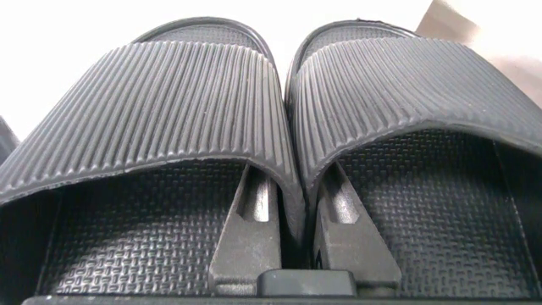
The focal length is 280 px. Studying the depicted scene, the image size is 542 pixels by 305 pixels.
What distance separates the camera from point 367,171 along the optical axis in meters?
0.102

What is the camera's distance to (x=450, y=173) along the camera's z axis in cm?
11.6

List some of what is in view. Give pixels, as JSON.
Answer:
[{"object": "ribbed straps", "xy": [398, 85]}, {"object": "black slippers", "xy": [169, 101]}]
